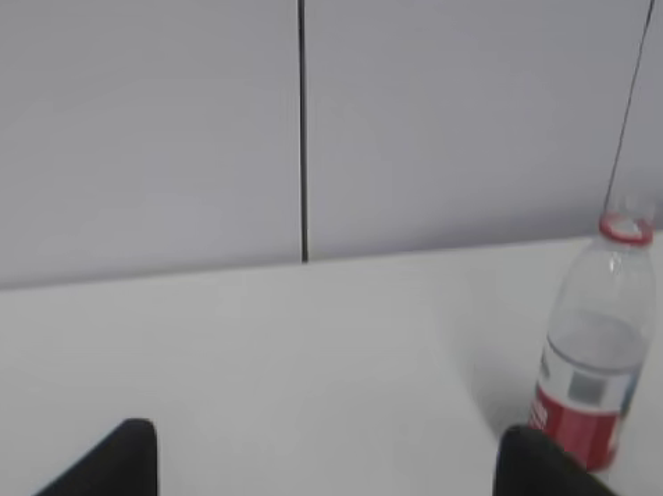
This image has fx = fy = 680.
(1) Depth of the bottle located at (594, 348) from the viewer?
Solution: 384 mm
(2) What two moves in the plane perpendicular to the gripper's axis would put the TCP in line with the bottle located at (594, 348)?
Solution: 148 mm right; 99 mm down
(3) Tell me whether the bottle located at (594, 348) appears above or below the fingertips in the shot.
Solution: above
